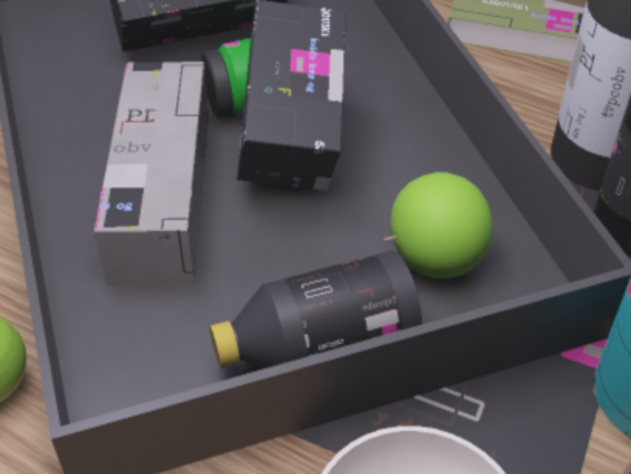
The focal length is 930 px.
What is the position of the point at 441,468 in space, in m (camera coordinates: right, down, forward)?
(0.079, 0.145, 0.602)

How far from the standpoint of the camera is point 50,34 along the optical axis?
0.947 m

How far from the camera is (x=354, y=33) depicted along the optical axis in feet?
3.118

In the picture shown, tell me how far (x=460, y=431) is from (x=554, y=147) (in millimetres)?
293

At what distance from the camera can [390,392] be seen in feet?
2.138

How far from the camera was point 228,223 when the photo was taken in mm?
772

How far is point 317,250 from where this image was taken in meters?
0.753

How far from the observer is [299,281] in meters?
0.648

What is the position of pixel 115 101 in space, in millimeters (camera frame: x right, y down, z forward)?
(-190, -128, 876)

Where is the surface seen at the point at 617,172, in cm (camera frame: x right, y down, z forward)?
(22.8, -4.9, 71.1)

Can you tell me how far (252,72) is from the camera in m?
0.733

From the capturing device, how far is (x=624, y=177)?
0.707m

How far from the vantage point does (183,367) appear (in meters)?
0.677
